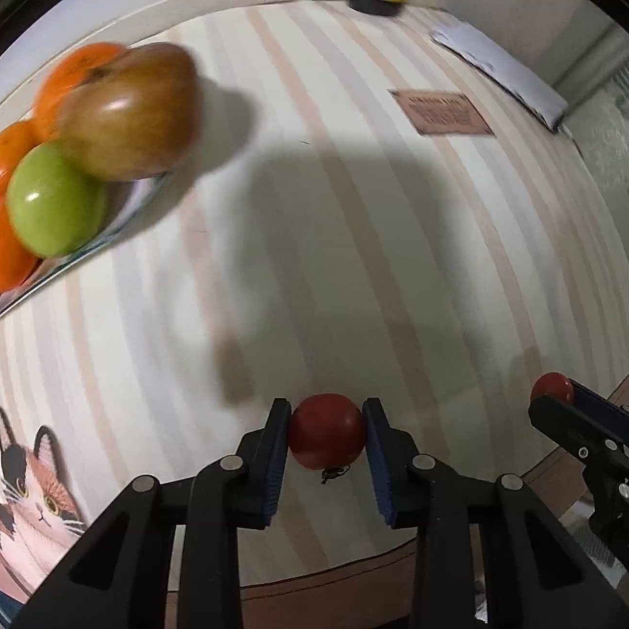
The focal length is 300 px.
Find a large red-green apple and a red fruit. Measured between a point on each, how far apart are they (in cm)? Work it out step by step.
Large red-green apple: pixel (128, 111), depth ≈ 6.0 cm
Red fruit: pixel (327, 429), depth ≈ 10.5 cm
Gap in the image plane ≈ 12.4 cm
Depth gap = 10.5 - 6.0 = 4.5 cm
Total distance = √(gap in the image plane² + depth gap²) = √(12.4² + 4.5²) = 13.2 cm
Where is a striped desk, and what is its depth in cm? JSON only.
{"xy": [370, 217], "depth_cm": 14.5}
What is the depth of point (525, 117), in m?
0.171
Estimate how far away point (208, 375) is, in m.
0.132
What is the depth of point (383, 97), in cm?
15.5
